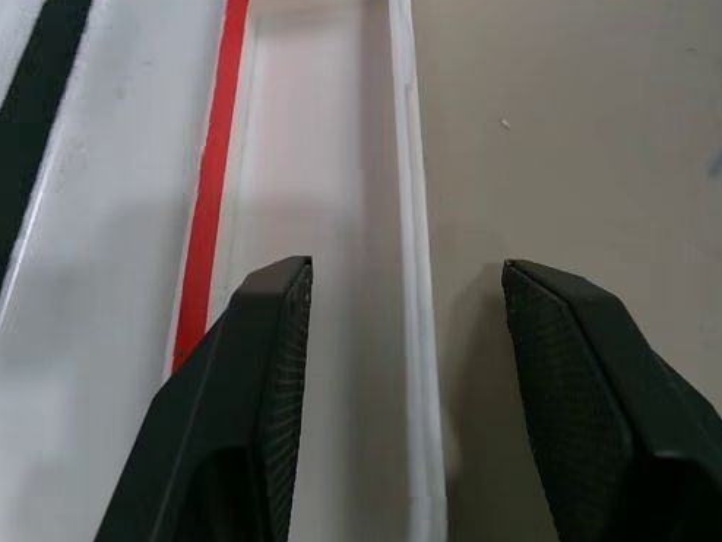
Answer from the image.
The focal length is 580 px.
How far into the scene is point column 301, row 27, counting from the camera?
Point column 301, row 27 sits about 0.142 m away.
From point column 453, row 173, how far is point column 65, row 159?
roughly 0.090 m
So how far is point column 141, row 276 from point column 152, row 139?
They're about 0.035 m apart.
